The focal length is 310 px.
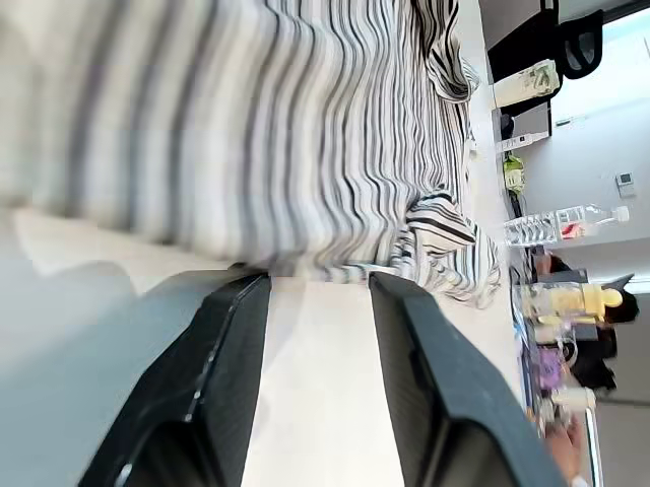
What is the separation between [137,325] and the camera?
3.10 inches

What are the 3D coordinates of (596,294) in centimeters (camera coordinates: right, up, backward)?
(59.6, -7.3, -67.0)

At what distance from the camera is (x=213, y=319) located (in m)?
0.068

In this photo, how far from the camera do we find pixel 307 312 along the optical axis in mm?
123

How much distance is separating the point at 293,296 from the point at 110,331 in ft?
0.193

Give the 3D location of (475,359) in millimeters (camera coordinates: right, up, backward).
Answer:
(30, -19, -61)

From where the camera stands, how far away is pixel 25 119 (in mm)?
67

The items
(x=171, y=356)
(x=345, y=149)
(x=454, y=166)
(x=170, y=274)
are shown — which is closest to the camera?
(x=171, y=356)

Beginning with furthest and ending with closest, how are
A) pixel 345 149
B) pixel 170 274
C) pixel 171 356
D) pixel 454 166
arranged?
pixel 454 166 > pixel 345 149 > pixel 170 274 > pixel 171 356

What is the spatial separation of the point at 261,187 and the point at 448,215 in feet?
0.460

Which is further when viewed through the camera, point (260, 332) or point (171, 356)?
point (260, 332)

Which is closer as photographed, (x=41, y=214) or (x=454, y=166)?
(x=41, y=214)

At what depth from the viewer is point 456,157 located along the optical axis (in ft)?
1.049

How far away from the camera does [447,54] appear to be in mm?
300

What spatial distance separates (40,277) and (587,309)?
0.892 metres

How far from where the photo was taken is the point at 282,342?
0.113 m

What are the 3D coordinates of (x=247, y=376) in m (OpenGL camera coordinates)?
(-0.019, -0.029, -0.077)

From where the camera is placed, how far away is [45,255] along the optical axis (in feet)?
0.223

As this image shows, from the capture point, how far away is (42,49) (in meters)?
0.068

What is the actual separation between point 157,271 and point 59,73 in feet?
0.167

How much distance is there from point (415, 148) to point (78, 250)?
0.653ft

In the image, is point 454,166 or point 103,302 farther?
point 454,166
